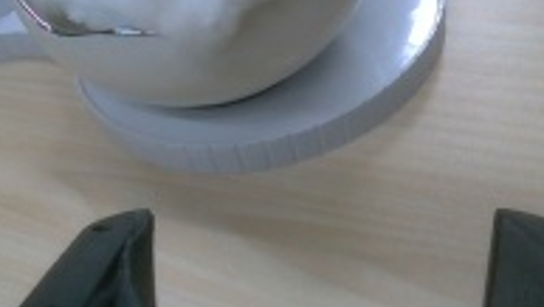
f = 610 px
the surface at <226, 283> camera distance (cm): 21
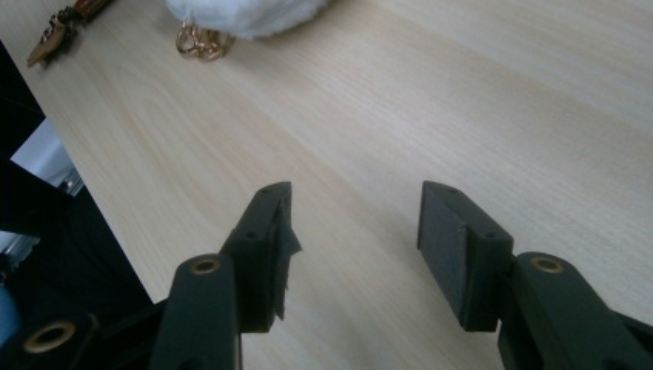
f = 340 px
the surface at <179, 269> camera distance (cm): 7
